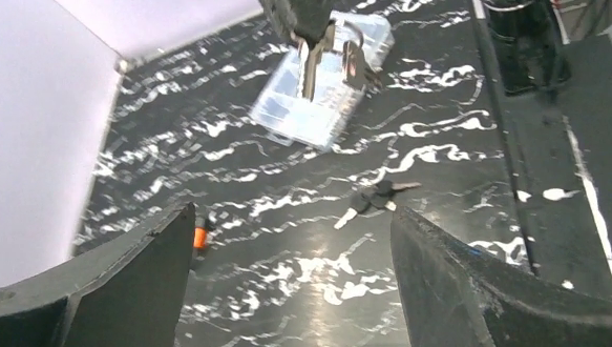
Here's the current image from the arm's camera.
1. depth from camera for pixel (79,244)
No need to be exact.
783 mm
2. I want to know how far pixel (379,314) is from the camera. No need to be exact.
488 mm
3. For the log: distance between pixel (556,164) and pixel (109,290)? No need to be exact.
488 mm
